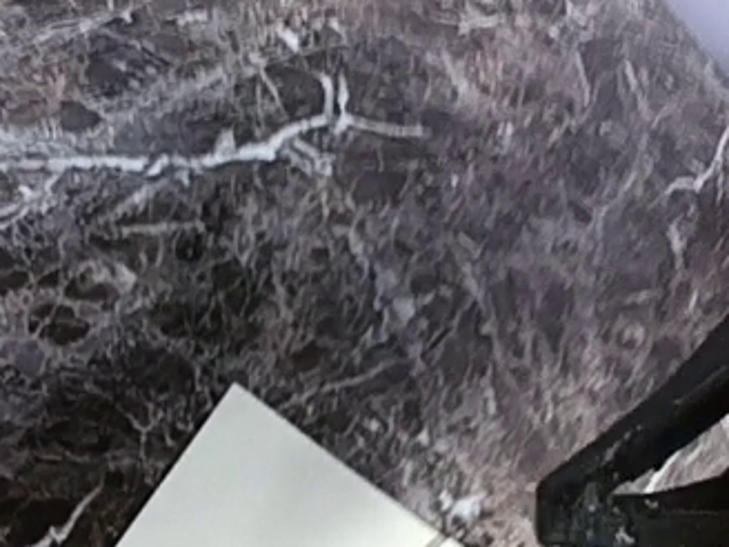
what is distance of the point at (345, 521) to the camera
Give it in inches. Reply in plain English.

The distance between the lens and the point at (345, 521) is 9.7 in.

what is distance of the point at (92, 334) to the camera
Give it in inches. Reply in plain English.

The distance between the lens and the point at (92, 334) is 9.3 in.

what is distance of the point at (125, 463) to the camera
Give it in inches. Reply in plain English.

The distance between the lens and the point at (125, 463) is 8.8 in.

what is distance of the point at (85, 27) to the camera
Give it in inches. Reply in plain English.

The distance between the lens and the point at (85, 27) is 11.4 in.

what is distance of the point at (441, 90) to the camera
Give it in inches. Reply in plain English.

The distance between the lens and the point at (441, 90) is 14.7 in.

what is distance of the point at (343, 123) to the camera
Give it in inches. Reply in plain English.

The distance between the lens and the point at (343, 123) is 13.0 in.

